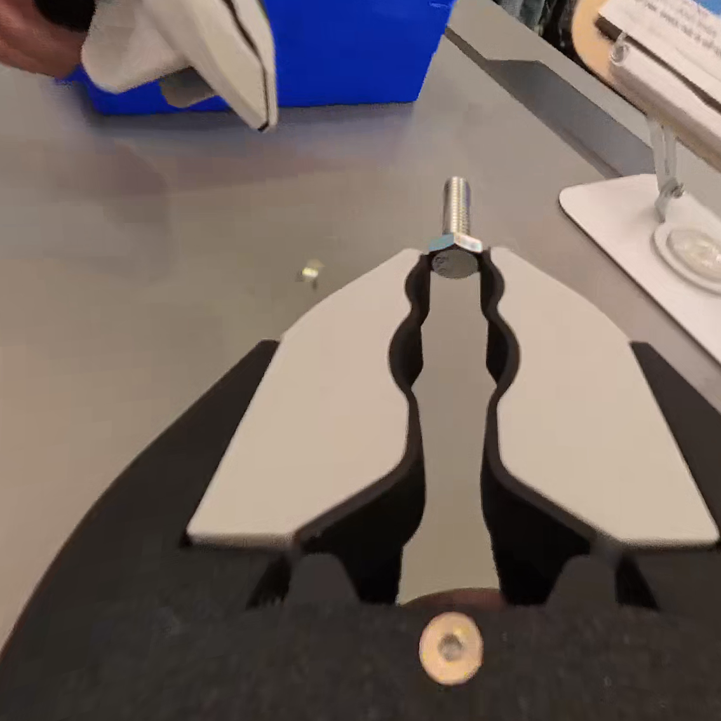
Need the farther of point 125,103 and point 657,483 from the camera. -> point 125,103
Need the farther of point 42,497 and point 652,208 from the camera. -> point 652,208
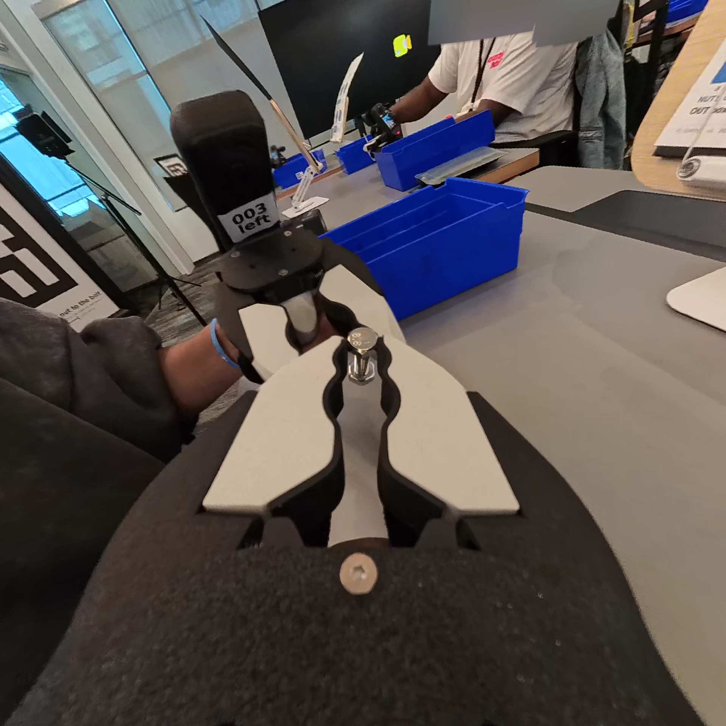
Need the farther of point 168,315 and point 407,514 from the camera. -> point 168,315
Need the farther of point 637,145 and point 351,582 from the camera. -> point 637,145
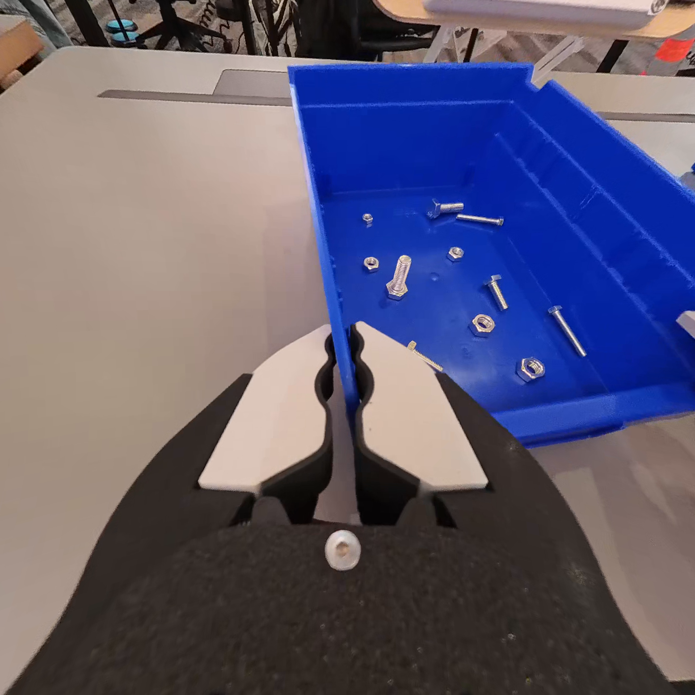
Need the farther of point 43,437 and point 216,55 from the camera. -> point 216,55
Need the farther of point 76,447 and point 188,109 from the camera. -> point 188,109
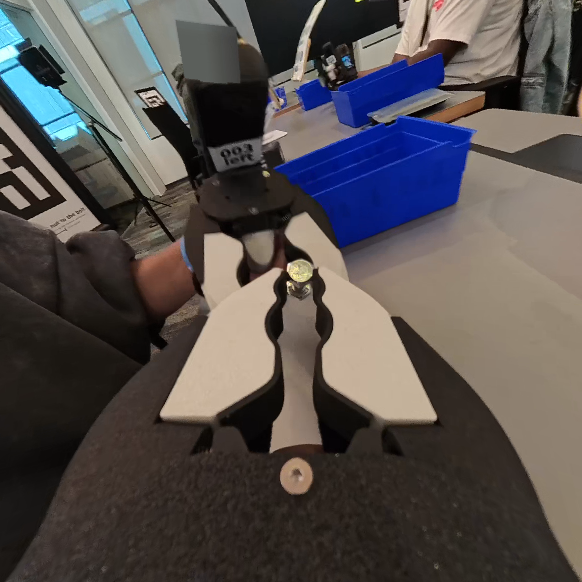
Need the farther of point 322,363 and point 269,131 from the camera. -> point 269,131
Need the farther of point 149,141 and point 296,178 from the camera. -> point 149,141
